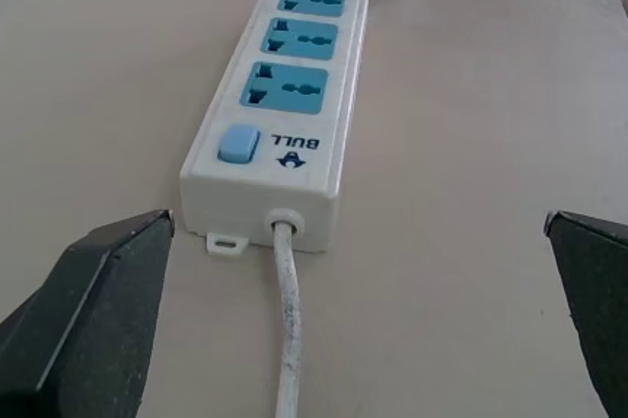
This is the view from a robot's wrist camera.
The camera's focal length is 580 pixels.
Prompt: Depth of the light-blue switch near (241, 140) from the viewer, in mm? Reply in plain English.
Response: The range from the camera to the light-blue switch near (241, 140) is 203 millimetres.

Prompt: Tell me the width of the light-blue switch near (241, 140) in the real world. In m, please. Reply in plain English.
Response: The light-blue switch near (241, 140) measures 0.012 metres across.

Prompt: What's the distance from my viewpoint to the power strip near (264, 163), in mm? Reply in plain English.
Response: Seen from the camera, the power strip near (264, 163) lies at a depth of 199 millimetres.

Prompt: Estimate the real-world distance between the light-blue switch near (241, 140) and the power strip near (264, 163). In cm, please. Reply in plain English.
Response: The light-blue switch near (241, 140) and the power strip near (264, 163) sit about 1.2 centimetres from each other.

